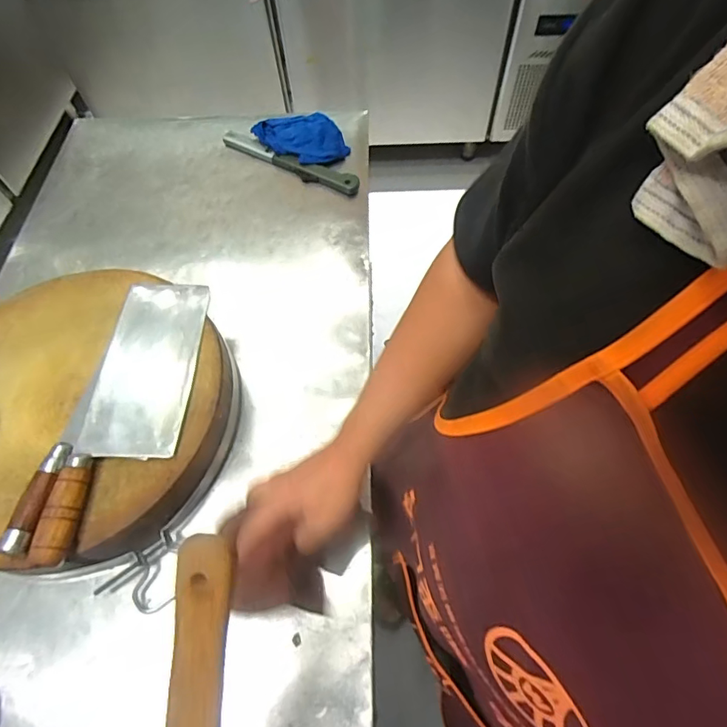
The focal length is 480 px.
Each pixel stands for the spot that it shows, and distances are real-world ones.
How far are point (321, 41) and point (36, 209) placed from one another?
108.0 cm

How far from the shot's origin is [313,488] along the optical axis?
0.472 meters

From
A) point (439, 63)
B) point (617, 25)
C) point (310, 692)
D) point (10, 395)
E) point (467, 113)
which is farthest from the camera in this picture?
point (467, 113)

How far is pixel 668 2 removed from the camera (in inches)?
6.76

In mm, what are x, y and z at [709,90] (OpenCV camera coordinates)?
(115, -91, 151)

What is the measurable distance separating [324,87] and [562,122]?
1.643 m

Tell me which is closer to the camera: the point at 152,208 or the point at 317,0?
the point at 152,208

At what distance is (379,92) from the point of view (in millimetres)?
1641

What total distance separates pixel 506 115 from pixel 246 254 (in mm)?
1350

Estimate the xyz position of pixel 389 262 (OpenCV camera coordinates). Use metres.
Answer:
(0.108, -0.436, 2.004)

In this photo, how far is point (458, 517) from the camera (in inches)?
13.47

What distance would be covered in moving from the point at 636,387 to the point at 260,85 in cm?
188.6

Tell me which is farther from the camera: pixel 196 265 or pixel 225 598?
pixel 196 265

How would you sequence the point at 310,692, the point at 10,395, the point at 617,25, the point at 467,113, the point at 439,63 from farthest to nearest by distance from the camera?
the point at 467,113
the point at 439,63
the point at 10,395
the point at 310,692
the point at 617,25

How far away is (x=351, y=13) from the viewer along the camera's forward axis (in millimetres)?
1370

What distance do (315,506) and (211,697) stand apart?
6.38 inches

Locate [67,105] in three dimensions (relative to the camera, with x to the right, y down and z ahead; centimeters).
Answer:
(-135.2, -118.5, 209.2)

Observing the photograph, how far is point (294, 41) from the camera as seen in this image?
1437 mm

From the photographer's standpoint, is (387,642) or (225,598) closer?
(225,598)

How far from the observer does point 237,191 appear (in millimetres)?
825

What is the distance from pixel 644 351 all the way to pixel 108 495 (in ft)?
1.730

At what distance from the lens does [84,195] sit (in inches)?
33.44

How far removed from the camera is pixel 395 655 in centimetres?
119.5
